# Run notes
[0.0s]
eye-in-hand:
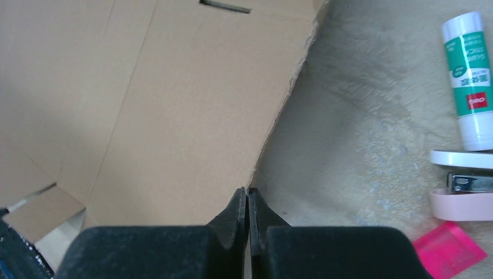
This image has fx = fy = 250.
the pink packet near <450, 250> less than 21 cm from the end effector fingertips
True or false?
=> true
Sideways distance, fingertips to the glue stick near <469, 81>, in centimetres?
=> right 13.1
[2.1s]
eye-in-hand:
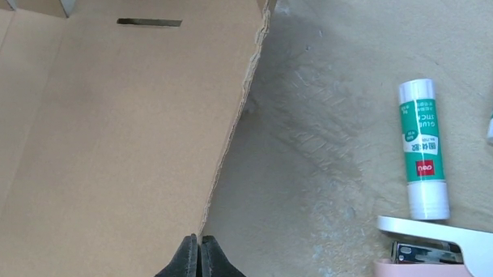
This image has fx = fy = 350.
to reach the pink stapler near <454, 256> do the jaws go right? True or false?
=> true
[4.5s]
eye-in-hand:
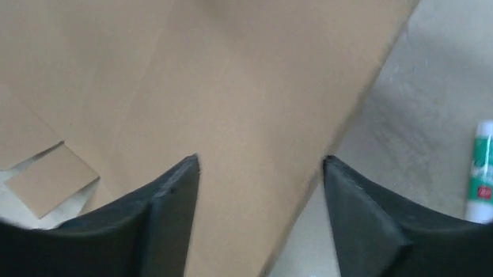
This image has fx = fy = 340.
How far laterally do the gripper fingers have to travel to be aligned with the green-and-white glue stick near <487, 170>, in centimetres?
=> right 16.2
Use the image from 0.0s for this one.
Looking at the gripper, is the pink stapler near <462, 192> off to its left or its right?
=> right
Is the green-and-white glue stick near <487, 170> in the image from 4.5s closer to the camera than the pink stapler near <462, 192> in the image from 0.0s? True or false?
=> false
